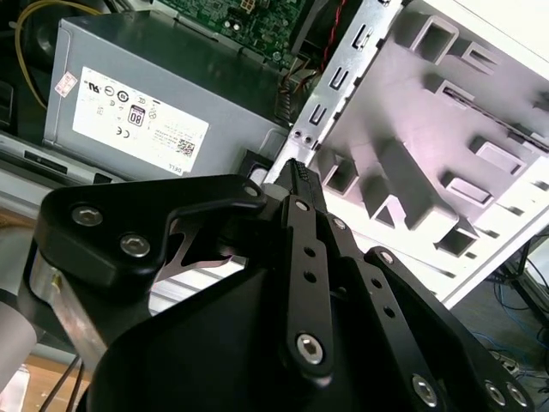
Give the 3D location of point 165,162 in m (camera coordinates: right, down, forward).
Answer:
(-0.070, -0.027, 0.222)

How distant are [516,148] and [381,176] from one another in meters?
0.14

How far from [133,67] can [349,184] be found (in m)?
0.23

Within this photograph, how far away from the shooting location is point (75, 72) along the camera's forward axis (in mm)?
194

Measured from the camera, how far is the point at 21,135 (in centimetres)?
21.8

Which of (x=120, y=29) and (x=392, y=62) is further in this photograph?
(x=392, y=62)

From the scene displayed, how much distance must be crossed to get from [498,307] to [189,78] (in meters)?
1.87

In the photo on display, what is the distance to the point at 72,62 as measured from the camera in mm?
191

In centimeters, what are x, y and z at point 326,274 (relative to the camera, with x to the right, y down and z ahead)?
(1.4, 1.9, 9.0)

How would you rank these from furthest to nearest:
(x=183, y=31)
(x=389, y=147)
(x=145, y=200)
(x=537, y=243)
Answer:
(x=537, y=243) > (x=389, y=147) > (x=183, y=31) > (x=145, y=200)

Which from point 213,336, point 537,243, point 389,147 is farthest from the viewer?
point 537,243

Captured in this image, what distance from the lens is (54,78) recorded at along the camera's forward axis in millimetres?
196

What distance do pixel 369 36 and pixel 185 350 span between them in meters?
0.16

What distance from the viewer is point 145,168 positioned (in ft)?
0.74

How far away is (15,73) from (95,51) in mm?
174

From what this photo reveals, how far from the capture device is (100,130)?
0.21 meters

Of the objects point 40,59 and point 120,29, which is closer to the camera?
point 120,29

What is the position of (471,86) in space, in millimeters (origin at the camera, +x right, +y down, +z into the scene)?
(194, -115, 331)

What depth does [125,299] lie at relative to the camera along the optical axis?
0.07m

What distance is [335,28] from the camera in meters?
0.17

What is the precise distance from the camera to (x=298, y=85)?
25.1cm

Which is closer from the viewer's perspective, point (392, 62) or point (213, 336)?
point (213, 336)

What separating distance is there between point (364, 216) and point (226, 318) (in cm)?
37.3
